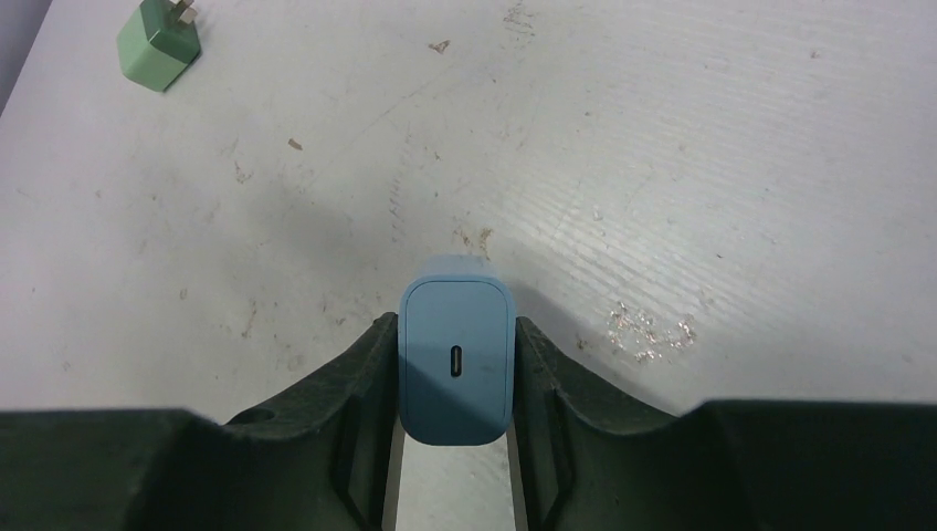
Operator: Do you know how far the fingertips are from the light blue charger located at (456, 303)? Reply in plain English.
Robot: About 4.0 centimetres.
